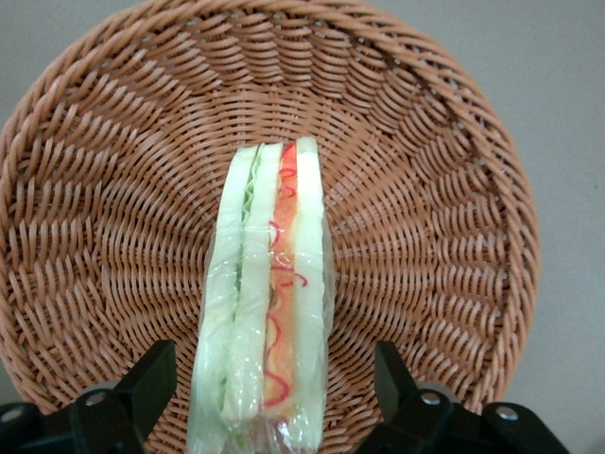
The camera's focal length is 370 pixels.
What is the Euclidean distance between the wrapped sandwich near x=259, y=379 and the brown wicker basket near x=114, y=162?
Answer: 16.8 centimetres
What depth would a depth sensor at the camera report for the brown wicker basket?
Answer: 22.3 centimetres
